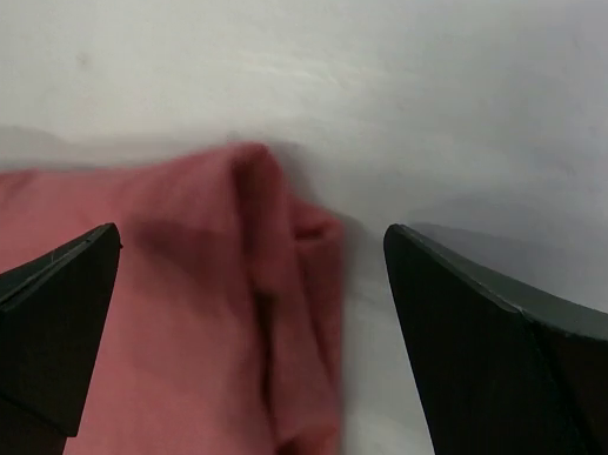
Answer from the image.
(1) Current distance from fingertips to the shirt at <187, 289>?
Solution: About 1.1 in
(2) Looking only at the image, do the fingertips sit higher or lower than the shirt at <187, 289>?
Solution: Higher
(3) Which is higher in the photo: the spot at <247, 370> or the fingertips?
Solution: The fingertips
